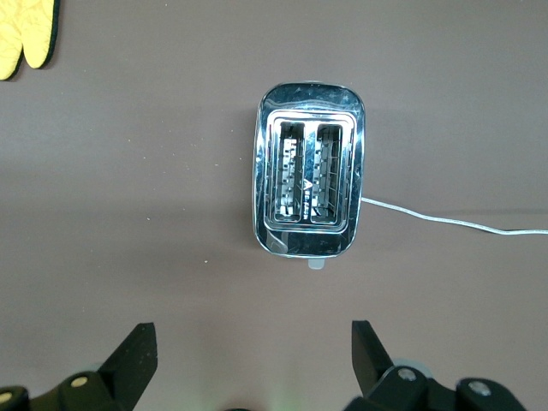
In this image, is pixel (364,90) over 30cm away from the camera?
yes
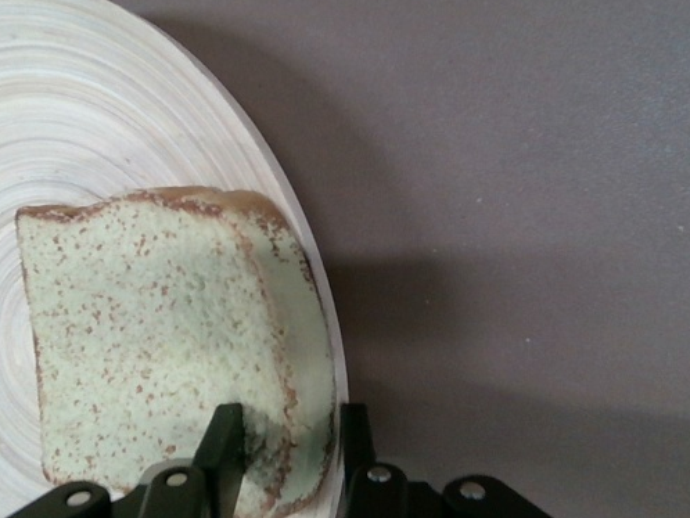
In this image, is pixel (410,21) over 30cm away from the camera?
no
